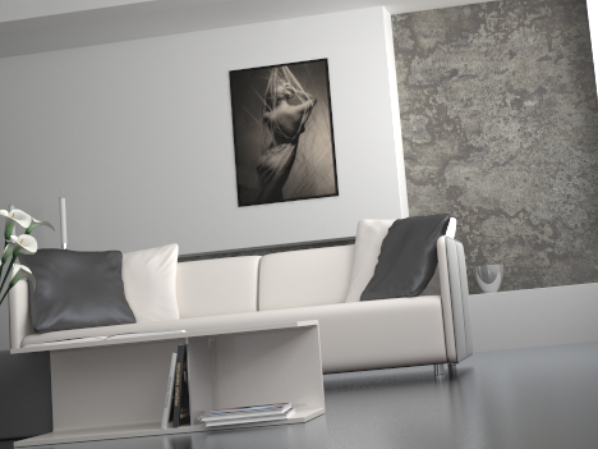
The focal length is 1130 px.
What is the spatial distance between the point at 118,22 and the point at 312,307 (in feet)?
11.0

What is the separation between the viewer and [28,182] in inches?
342

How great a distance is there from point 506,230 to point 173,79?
8.82 feet

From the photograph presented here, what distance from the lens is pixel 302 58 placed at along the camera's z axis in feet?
26.7

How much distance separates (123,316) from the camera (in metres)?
6.09

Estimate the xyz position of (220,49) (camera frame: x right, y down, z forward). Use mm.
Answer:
(-573, -1290, 8326)

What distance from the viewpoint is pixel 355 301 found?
593 centimetres

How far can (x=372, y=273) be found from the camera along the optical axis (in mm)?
5955

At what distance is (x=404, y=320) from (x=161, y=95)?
144 inches

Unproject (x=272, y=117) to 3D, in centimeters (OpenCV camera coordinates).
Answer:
(-19, -78, 818)

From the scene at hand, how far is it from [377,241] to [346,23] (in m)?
2.56

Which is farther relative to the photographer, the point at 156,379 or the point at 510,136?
the point at 510,136

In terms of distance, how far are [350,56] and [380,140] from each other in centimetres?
65

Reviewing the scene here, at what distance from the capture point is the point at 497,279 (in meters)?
7.72

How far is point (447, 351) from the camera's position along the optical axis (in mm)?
5365

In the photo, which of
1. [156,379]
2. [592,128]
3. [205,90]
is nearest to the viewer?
[156,379]

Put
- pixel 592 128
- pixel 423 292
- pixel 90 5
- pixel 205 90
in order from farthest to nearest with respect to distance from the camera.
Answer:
pixel 205 90
pixel 592 128
pixel 90 5
pixel 423 292

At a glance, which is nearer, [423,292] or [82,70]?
[423,292]

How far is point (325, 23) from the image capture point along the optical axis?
811 cm

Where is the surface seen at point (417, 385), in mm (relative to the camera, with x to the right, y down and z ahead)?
(506, 683, 4832)

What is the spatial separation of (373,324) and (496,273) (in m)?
2.48

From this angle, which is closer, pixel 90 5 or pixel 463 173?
pixel 90 5

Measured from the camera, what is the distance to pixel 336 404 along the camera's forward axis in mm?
4231
